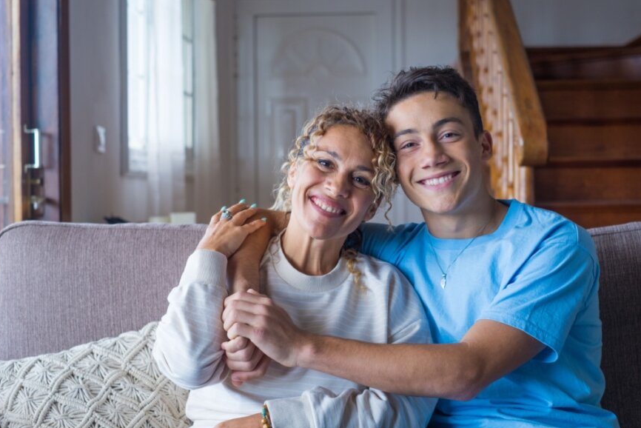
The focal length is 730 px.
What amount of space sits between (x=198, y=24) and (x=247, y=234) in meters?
3.37

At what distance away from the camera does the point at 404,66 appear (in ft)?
17.5

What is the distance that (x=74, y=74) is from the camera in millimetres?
2809

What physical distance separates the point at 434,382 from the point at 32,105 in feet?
6.58

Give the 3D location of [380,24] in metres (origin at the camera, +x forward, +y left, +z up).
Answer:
(5.39, -0.44, 1.41)

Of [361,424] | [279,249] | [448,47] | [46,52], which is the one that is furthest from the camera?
[448,47]

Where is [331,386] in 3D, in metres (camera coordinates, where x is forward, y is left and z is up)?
(1.37, -0.02, -0.32)

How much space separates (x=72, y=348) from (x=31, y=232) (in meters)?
0.31

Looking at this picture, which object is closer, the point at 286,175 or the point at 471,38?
the point at 286,175

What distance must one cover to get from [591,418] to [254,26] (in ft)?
15.1

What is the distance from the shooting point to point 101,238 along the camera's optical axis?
5.68 ft

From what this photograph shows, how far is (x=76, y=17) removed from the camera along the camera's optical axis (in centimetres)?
283

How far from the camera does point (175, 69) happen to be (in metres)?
3.89

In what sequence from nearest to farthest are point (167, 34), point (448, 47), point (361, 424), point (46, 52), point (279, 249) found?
point (361, 424)
point (279, 249)
point (46, 52)
point (167, 34)
point (448, 47)

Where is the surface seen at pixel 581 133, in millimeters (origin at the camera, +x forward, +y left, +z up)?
(3332, -1199, 369)

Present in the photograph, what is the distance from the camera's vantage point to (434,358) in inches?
47.5

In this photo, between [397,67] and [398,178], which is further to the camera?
[397,67]

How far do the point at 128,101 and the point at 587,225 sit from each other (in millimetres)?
2180

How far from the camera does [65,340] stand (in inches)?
66.1

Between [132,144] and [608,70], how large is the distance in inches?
111

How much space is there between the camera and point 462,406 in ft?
4.62

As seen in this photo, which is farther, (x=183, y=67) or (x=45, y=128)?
(x=183, y=67)

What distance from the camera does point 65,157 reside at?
8.83 ft
